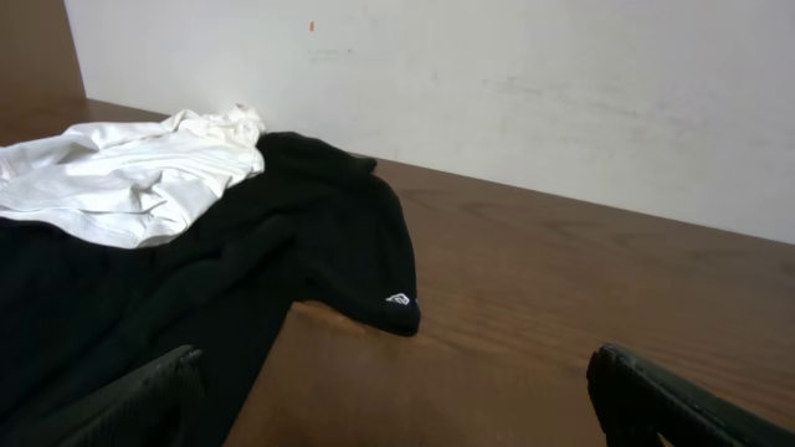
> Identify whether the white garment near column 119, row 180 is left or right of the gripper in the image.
Left
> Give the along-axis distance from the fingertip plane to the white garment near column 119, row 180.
27.4 centimetres
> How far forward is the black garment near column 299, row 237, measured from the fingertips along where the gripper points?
26.0 centimetres
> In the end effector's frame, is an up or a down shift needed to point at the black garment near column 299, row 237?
Down
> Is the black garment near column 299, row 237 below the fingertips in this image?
No
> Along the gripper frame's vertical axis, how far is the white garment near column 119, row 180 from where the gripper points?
Down 5.2 centimetres
